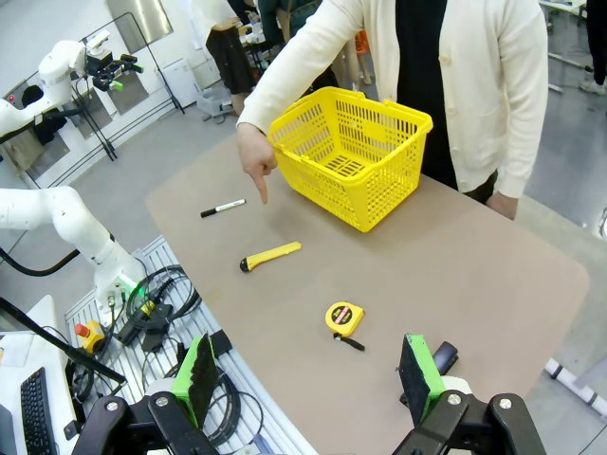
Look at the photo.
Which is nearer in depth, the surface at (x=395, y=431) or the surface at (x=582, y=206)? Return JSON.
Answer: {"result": "surface at (x=395, y=431)"}
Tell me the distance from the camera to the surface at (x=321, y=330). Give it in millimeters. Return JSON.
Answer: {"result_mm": 621}
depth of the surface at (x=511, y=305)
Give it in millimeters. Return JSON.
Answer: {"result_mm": 535}
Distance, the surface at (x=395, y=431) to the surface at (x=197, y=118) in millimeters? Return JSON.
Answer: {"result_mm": 3900}
